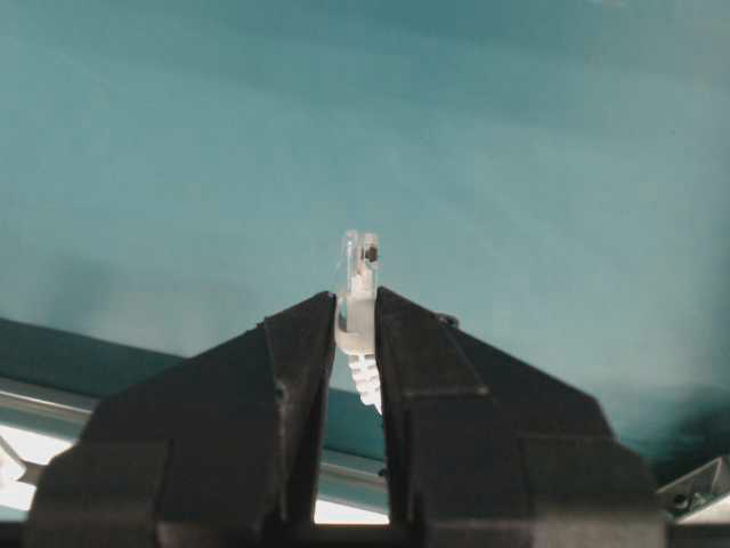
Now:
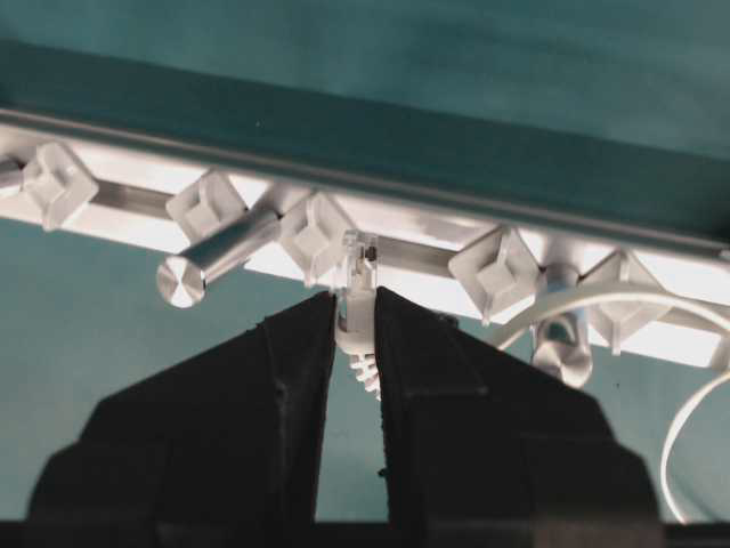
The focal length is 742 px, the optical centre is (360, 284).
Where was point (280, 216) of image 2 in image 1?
hidden
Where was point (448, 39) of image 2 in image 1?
hidden
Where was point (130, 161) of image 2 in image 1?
[57, 447]
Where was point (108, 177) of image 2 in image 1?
[36, 459]
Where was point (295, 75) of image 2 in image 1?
hidden
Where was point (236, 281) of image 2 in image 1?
hidden
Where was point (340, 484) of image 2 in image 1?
out of view
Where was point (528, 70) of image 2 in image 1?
hidden
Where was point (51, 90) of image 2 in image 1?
out of view
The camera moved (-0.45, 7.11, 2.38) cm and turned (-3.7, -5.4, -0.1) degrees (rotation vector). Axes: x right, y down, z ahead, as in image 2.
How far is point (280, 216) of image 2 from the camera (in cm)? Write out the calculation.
In image 1: hidden, so can't triangulate
Depth by eye ≈ 21.1 cm
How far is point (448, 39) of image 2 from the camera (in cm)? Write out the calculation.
In image 1: hidden, so can't triangulate
Depth by eye ≈ 21.3 cm
